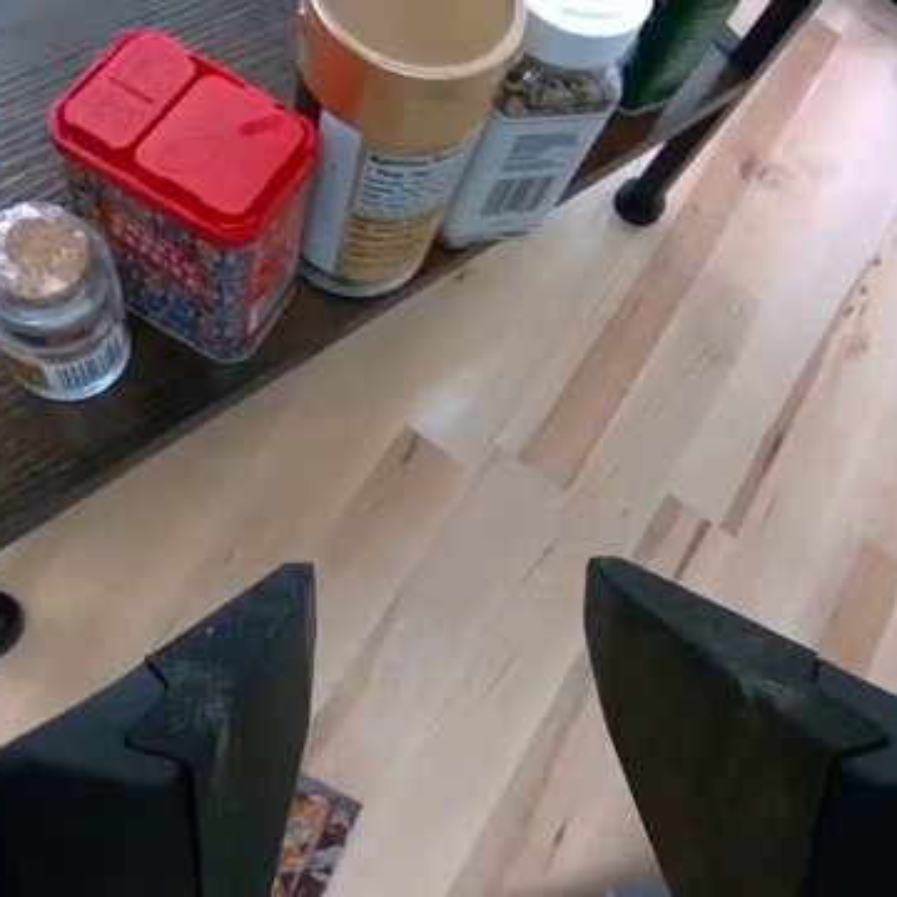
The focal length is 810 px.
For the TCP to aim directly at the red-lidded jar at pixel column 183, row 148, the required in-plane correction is 5.9 centimetres left and 5.9 centimetres up.
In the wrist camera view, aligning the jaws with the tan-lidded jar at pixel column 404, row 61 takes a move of 0.2 centimetres left and 7.9 centimetres up.
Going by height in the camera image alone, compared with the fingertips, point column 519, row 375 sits higher.
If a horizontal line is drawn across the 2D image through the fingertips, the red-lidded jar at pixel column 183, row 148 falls above it.
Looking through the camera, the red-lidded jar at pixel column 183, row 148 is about 21.1 centimetres away.
